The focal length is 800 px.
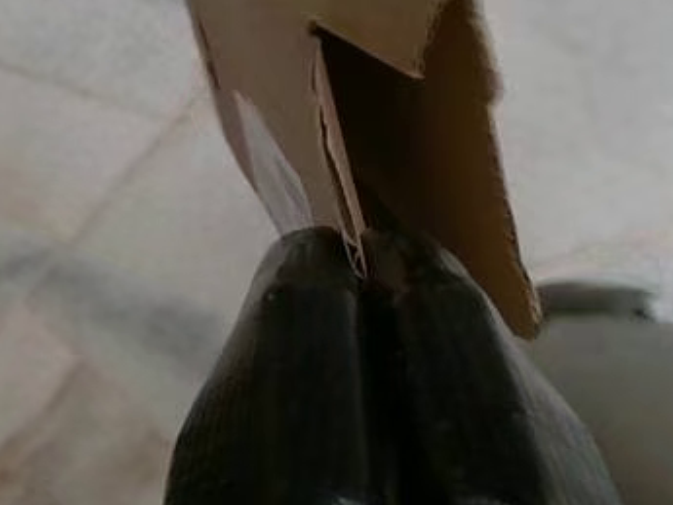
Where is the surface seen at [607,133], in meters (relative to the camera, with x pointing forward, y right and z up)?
(0.641, 0.214, 0.095)

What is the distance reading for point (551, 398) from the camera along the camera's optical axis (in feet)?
0.223

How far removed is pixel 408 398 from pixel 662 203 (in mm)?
627

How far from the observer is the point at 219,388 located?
0.219 feet

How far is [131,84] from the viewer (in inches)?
27.17

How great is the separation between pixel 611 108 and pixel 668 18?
0.283ft

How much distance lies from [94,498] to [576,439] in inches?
27.86

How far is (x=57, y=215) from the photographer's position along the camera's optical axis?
70.6 centimetres

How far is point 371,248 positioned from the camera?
8.3 centimetres

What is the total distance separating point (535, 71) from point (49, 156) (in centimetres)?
43.1

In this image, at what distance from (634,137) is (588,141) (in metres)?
0.036

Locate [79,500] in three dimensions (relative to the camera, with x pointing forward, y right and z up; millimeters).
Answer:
(708, -228, -218)

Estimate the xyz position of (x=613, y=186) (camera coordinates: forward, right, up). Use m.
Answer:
(0.641, 0.218, 0.053)

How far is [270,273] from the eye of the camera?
8.0 cm

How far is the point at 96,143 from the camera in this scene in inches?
27.47

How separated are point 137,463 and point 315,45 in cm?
65.8

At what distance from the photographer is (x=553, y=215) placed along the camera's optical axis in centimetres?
64.3

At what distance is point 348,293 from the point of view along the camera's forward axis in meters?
0.073
